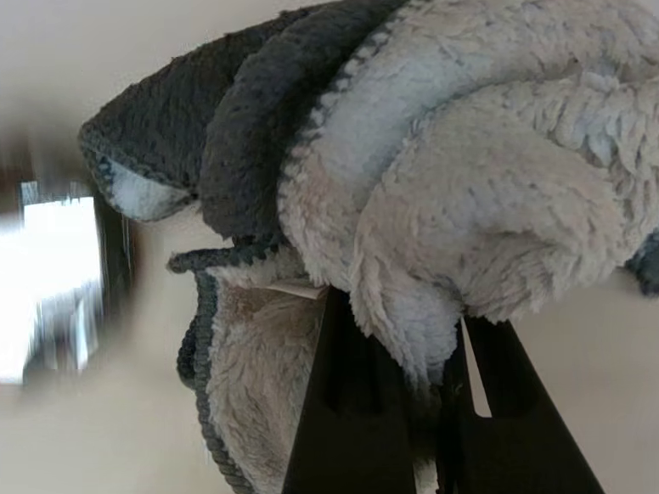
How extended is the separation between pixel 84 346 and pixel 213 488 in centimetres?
5.3

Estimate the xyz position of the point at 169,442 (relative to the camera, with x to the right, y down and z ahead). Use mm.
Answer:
(-44, 54, 153)

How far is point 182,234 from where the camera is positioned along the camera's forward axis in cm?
14.9

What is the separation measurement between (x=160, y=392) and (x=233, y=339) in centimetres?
4.3

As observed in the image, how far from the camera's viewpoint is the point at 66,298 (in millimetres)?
152

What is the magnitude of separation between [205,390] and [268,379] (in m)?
0.017

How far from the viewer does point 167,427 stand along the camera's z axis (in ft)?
0.500

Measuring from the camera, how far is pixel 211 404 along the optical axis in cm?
12.2

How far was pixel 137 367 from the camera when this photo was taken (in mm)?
152

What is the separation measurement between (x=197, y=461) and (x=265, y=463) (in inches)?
1.80

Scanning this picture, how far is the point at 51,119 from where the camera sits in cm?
14.6

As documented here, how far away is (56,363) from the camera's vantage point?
155 millimetres

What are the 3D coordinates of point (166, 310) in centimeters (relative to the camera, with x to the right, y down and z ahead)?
(-4.4, 1.7, 15.0)

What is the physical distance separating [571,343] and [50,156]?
142 mm

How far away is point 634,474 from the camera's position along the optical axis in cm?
14.1

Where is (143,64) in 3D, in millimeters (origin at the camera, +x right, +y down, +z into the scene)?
(-47, -46, 144)

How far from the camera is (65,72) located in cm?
14.6

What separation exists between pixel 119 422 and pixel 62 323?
0.031 m
